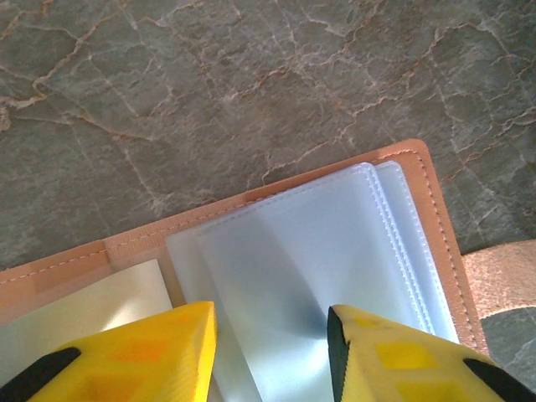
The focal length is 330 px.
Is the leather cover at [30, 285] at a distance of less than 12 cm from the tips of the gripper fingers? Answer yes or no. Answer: yes
